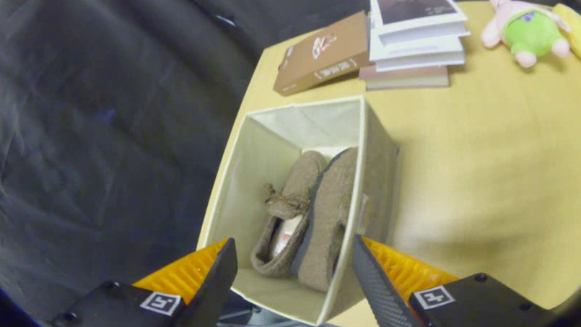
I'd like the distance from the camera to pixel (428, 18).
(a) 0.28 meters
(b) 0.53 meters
(a)
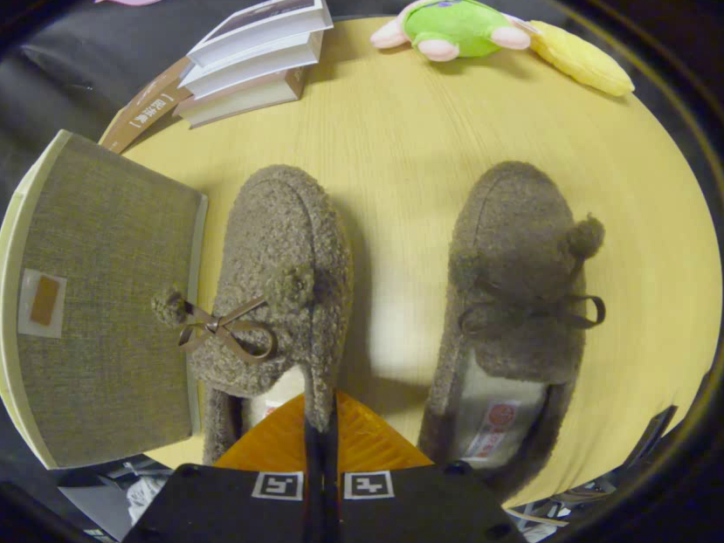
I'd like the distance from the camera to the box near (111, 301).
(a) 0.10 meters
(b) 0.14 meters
(b)
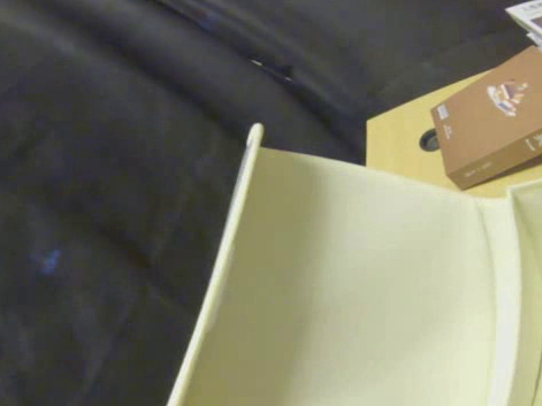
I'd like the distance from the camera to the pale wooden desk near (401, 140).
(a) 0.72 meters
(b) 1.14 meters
(a)
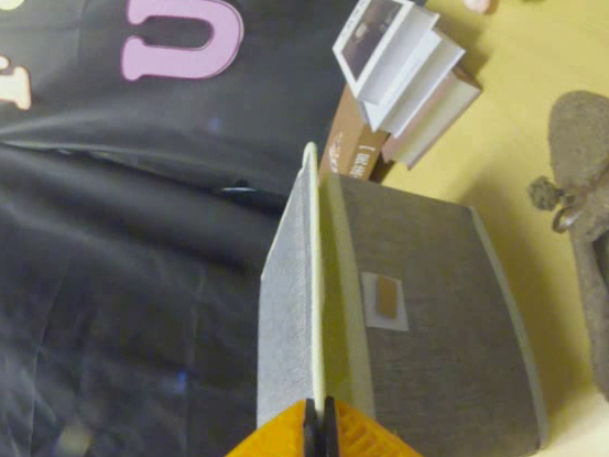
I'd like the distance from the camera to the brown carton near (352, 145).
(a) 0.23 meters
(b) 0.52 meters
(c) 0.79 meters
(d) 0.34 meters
(b)
